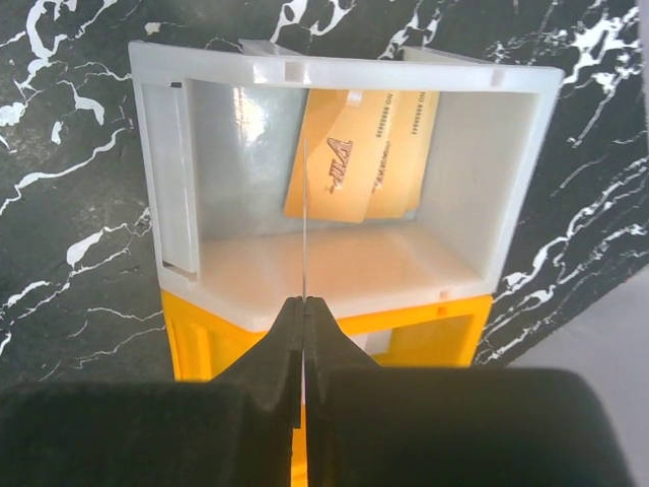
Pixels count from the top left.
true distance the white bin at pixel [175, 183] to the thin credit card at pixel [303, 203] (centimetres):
9
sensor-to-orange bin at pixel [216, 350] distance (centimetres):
24
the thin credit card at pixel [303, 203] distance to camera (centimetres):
27
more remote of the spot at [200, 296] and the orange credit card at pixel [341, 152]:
orange credit card at pixel [341, 152]
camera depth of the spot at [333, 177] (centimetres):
26
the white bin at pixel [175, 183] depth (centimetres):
20
